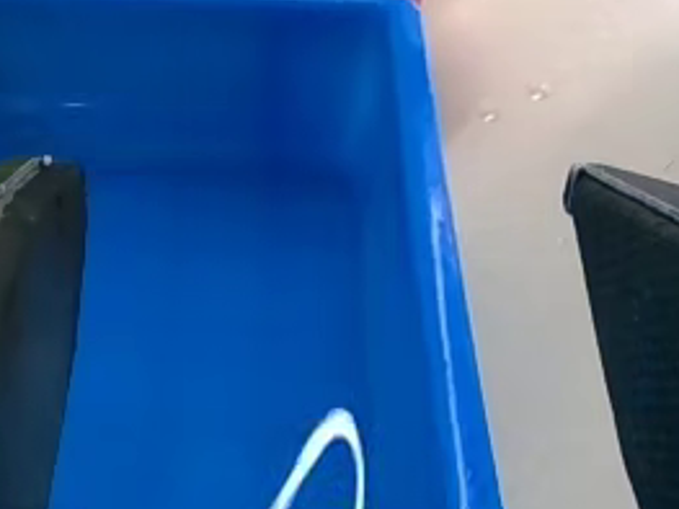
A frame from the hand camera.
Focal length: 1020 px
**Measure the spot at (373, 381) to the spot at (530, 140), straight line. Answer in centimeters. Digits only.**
14.8

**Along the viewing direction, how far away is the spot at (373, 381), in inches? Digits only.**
10.6

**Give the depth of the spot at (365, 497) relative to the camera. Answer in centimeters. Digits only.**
25.0

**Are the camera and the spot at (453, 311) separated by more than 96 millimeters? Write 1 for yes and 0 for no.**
1

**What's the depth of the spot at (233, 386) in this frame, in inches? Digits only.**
10.7

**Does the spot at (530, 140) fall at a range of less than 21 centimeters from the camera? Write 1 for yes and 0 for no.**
0

